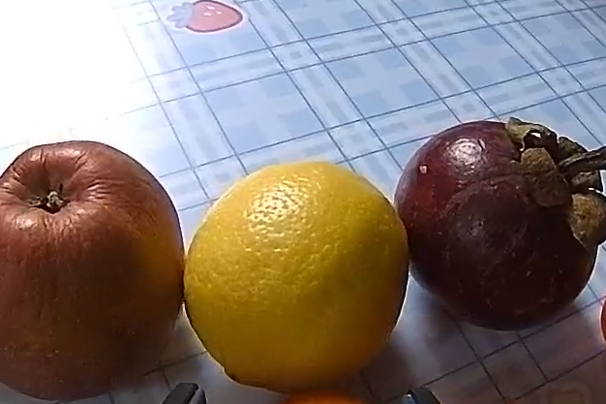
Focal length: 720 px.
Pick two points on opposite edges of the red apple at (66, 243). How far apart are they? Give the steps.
True span: about 6.2 cm
Opposite edges: (66, 142), (66, 398)
Span in pixels = 398 - 142 = 256 px
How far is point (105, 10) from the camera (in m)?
0.29
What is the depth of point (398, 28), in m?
0.30
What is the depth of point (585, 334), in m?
0.21
